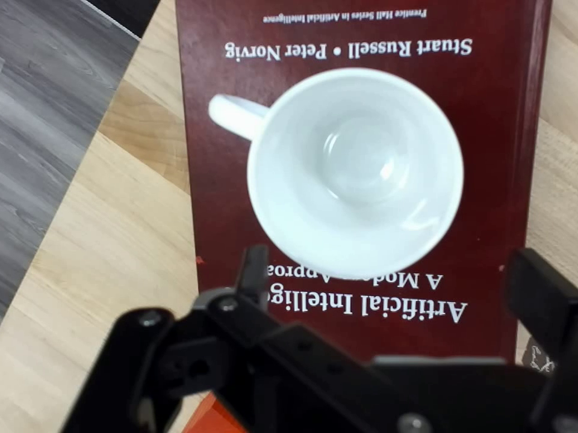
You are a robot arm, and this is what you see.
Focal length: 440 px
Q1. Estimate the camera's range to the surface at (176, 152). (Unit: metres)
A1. 0.309 m

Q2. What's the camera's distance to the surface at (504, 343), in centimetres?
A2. 25.3 cm

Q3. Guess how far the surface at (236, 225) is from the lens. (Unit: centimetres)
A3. 27.2 cm

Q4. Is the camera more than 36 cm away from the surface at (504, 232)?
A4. no

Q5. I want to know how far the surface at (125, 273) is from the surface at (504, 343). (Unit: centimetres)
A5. 26.6 cm

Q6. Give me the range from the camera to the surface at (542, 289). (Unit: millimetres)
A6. 132 mm

